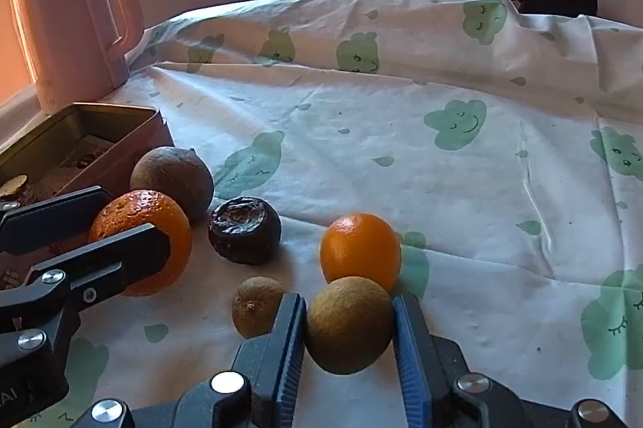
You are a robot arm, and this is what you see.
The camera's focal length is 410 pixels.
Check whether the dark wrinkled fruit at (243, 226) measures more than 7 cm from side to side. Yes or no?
No.
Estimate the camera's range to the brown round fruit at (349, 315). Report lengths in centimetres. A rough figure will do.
11 cm.
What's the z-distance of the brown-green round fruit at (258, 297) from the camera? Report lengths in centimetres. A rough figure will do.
16 cm.
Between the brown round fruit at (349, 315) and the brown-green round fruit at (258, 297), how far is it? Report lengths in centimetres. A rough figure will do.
6 cm.
